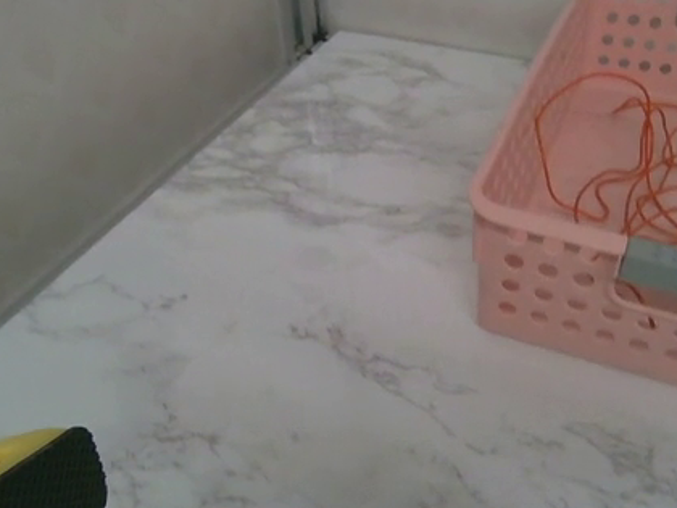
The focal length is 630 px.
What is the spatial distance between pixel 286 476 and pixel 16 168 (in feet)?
0.861

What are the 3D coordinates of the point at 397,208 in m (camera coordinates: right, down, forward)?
(0.036, -0.027, 0.382)

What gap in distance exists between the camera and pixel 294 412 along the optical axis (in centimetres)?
28.3

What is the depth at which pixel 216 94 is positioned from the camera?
55.2cm

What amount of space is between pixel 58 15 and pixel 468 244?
28.3 centimetres

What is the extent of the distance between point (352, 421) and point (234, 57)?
1.274 feet

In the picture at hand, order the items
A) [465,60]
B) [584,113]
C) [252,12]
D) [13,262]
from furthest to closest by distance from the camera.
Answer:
[252,12] > [465,60] > [584,113] > [13,262]

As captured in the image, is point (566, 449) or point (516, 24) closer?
point (566, 449)

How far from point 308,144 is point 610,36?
0.231 metres

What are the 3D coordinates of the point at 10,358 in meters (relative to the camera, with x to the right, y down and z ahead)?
(-0.162, 0.052, 0.322)

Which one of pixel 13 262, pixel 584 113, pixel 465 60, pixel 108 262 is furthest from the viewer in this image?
pixel 465 60

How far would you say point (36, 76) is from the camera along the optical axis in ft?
1.295

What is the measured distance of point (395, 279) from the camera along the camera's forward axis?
1.109 feet

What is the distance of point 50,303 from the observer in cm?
35.0

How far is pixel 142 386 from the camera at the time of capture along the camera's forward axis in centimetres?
30.2

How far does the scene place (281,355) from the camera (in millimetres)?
308

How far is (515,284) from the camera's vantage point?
0.266 meters

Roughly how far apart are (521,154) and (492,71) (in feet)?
0.675

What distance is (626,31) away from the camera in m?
0.435

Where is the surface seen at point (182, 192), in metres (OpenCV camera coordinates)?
(-0.099, -0.039, 0.414)

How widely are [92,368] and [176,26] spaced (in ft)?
0.950

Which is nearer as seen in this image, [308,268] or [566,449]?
[566,449]
